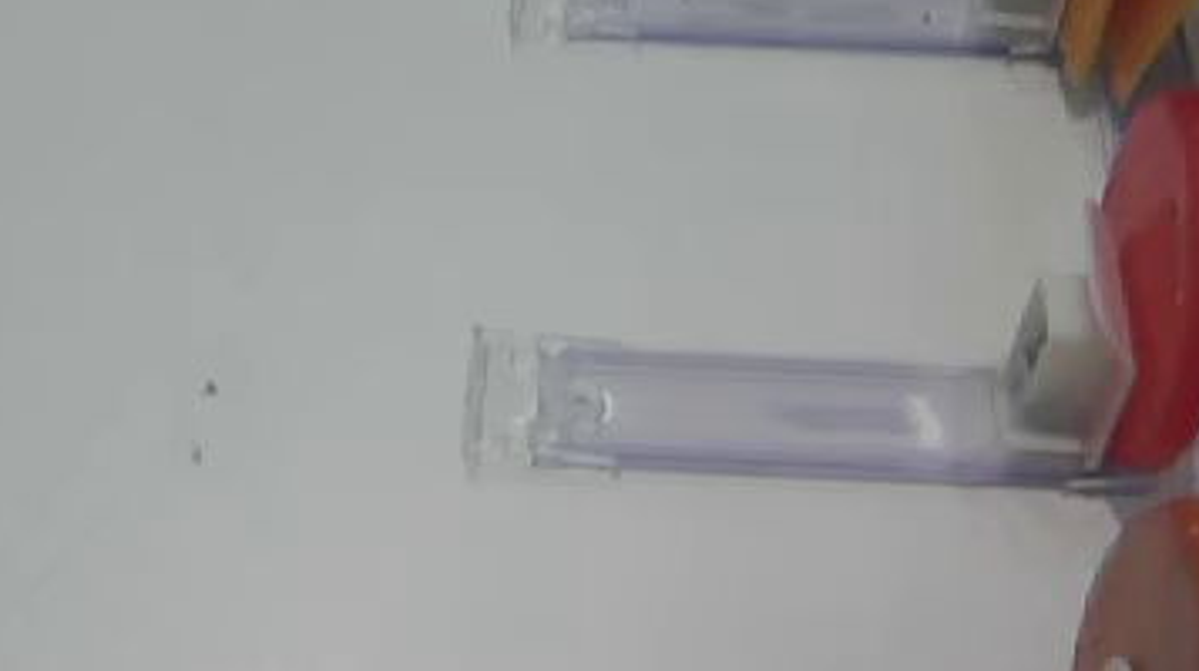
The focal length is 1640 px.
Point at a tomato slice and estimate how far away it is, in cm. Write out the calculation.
Position in the image: (1170, 213)
Endpoints: (1170, 92), (1170, 464)
Span in pixels = 464 - 92 = 372 px
Real span ≈ 7.7 cm
Distance = focal length · real span / span in pixels = 1640 · 7.7 / 372 = 33.9 cm
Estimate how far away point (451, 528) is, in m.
0.371
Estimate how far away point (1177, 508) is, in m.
0.277
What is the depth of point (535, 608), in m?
0.360
